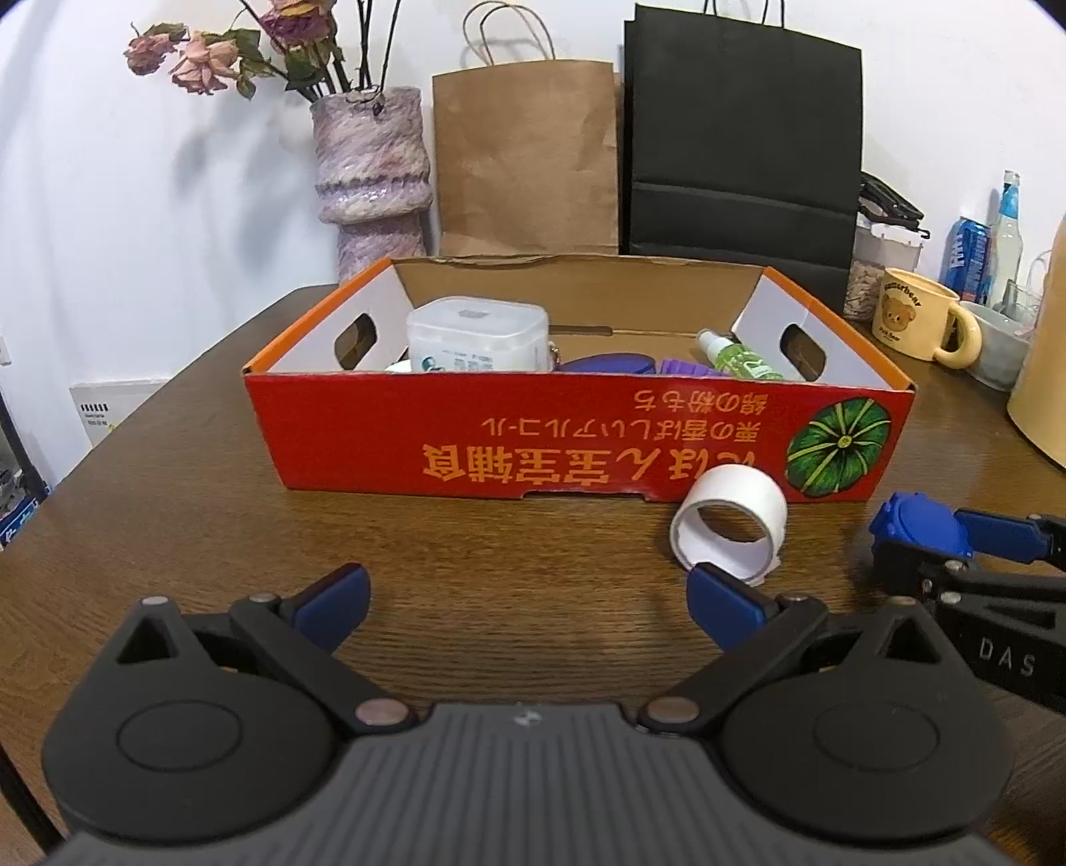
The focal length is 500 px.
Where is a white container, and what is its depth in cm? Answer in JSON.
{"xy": [468, 335], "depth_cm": 20.8}
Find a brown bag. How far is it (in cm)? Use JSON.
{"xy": [527, 148], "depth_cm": 47.3}
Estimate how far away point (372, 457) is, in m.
0.232
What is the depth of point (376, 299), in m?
0.359
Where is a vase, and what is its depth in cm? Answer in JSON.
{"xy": [372, 184], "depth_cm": 45.5}
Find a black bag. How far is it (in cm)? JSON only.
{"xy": [741, 127], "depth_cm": 39.3}
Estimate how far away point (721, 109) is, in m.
0.387
